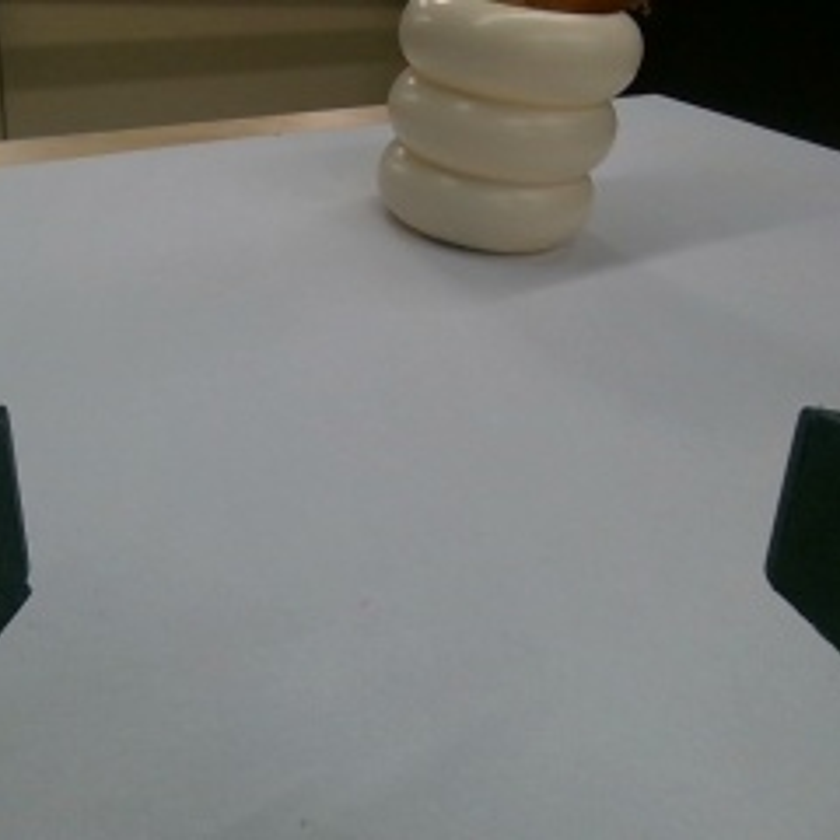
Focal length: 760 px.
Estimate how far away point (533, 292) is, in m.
0.325
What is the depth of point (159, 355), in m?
0.258
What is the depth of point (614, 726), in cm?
16.1
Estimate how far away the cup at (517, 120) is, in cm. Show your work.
True span ~ 10.0 cm
Opposite edges: (388, 102), (613, 135)
Span in the image = sqrt((613 - 388)**2 + (135 - 102)**2) = 227 px
Depth = focal length * true span / span in the image = 760 * 10.0 / 227 = 33.5 cm
